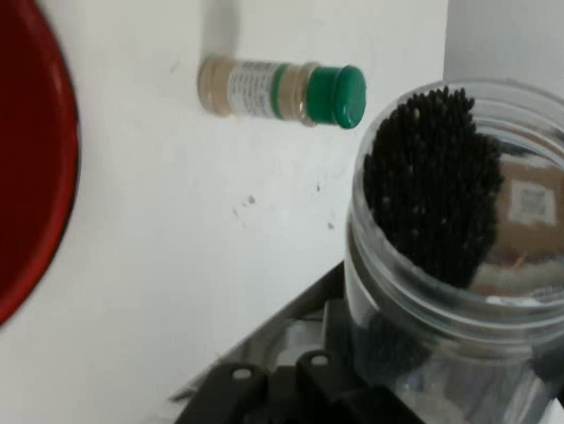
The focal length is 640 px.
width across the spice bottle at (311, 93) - 3.2 centimeters
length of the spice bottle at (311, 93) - 10.5 centimeters
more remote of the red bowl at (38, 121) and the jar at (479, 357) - the red bowl
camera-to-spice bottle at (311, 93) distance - 37.0 centimeters
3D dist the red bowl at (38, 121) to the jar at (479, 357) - 20.1 centimeters
